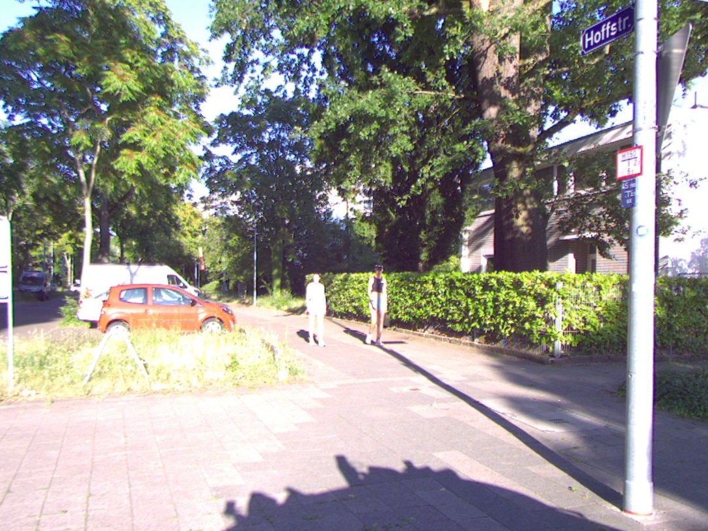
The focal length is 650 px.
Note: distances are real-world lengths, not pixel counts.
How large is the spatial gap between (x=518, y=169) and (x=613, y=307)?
4369 millimetres

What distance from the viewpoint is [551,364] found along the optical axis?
36.0 feet

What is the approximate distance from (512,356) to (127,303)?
952cm

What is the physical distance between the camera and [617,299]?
1180 cm

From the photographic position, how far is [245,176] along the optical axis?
1366 inches

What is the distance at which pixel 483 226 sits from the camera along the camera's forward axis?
27955 millimetres

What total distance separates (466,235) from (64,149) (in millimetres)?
17670

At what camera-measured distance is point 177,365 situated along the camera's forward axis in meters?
9.70

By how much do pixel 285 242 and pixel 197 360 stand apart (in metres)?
29.5

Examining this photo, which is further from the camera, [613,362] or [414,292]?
[414,292]

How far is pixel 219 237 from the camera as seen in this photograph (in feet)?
158

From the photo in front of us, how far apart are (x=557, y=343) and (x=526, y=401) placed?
4.03 metres

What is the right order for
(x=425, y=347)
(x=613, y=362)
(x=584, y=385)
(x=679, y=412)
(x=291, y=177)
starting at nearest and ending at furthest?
(x=679, y=412)
(x=584, y=385)
(x=613, y=362)
(x=425, y=347)
(x=291, y=177)

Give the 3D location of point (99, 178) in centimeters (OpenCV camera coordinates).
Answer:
(-1115, -365, 2800)

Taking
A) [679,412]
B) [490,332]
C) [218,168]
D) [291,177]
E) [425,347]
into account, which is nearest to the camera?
[679,412]

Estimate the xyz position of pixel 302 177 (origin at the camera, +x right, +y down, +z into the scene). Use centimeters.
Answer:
(-295, -487, 3754)

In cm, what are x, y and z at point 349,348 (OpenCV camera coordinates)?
(-10, 167, 1350)

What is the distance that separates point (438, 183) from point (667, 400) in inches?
718

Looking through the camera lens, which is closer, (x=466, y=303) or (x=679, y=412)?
(x=679, y=412)

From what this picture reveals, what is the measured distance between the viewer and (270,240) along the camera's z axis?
40.2m

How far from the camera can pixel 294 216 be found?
39.3m

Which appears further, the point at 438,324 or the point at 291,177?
the point at 291,177

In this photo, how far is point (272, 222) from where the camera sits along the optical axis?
43747 millimetres
